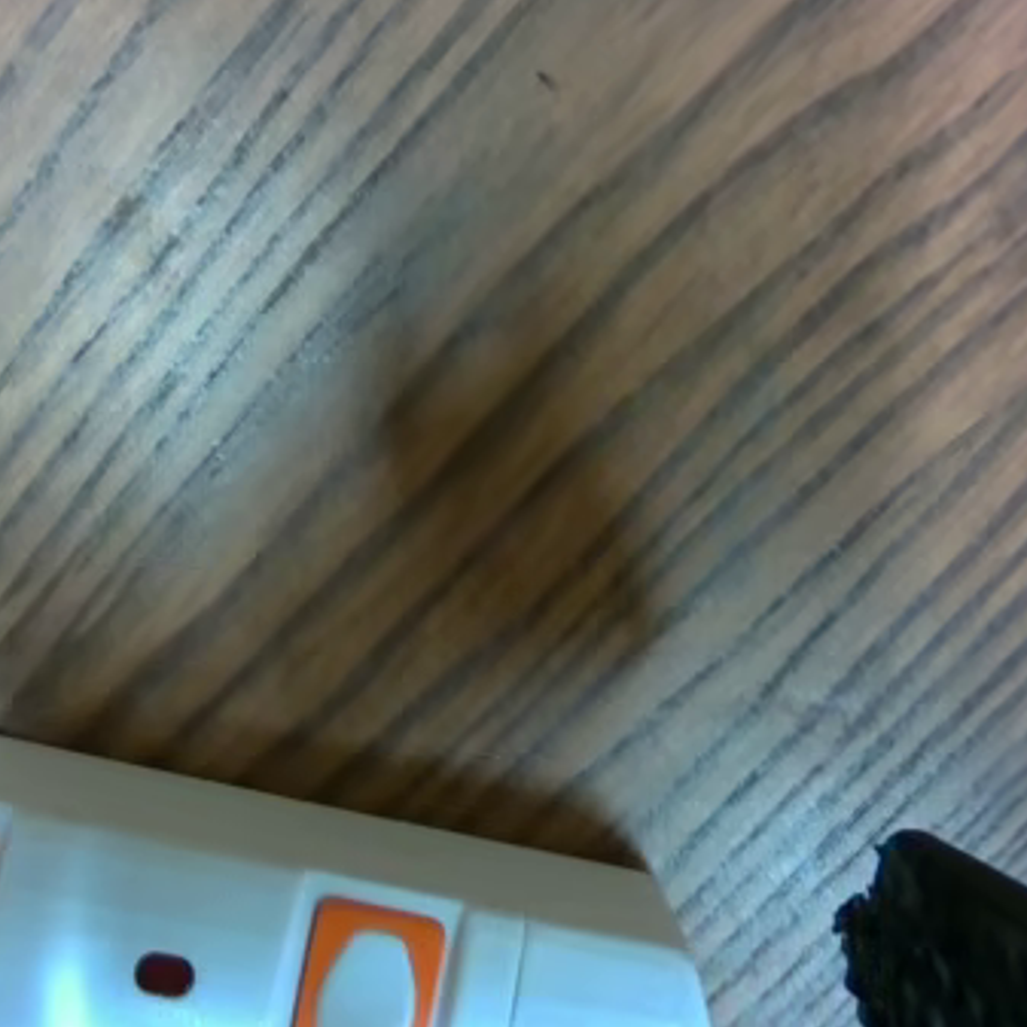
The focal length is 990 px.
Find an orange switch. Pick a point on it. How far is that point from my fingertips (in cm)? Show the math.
Where the fingertips would meet: pixel (391, 880), depth ≈ 9.5 cm
Orange switch: pixel (373, 973), depth ≈ 11.2 cm
Ahead = object depth - fingertip depth = 11.2 - 9.5 = 1.7 cm
Right of the fingertips ≈ -0.2 cm
Down from the fingertips ≈ 1.7 cm
Straight-line distance = √(ahead² + right² + down²) = √(1.7² + (-0.2)² + 1.7²) = 2.4 cm
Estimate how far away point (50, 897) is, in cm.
11.2
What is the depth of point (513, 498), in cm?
12.5
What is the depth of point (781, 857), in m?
0.132
